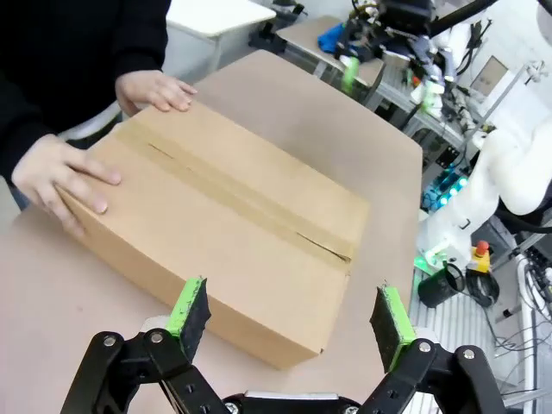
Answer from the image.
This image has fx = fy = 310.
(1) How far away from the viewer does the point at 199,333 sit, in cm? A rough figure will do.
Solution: 13 centimetres
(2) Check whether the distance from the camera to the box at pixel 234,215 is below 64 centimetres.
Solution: Yes
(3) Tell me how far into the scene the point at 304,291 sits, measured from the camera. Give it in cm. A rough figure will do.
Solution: 33 centimetres
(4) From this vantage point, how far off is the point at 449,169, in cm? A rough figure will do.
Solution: 188 centimetres
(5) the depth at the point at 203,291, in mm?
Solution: 138 millimetres
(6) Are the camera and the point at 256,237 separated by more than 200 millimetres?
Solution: Yes
